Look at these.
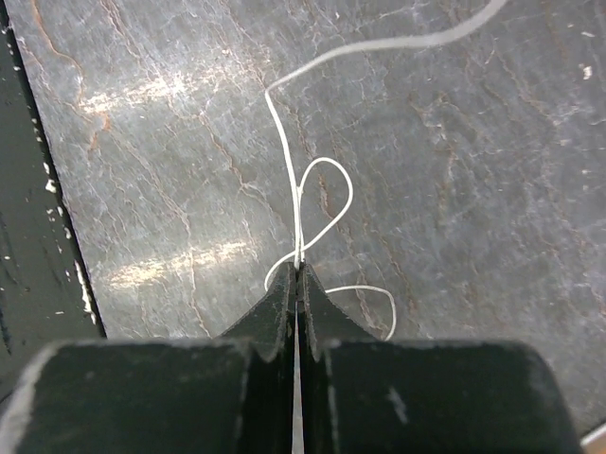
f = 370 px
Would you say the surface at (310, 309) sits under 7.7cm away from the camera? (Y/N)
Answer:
N.
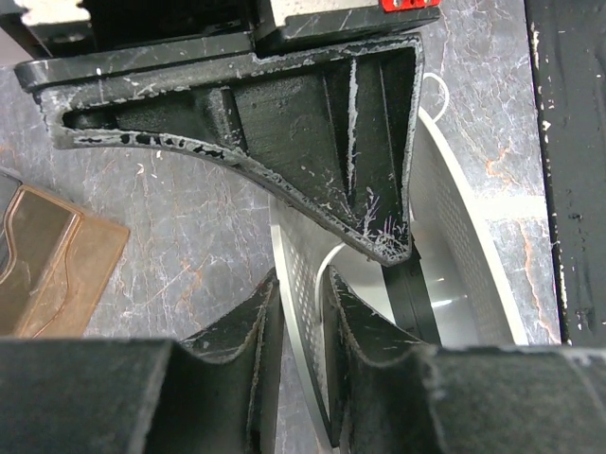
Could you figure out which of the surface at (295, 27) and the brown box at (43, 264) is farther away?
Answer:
The brown box at (43, 264).
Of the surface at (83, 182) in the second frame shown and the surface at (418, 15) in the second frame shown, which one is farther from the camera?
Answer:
The surface at (83, 182) in the second frame shown.
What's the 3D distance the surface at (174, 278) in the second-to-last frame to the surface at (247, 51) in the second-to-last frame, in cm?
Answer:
15.5cm.
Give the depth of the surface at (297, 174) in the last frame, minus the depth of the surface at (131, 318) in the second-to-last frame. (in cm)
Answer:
-14.0cm.
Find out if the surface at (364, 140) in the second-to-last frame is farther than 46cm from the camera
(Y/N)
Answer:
N.
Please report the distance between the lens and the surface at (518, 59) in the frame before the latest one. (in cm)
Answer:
23.7cm.
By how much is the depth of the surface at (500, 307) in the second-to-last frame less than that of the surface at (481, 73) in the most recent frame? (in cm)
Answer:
6.2cm.
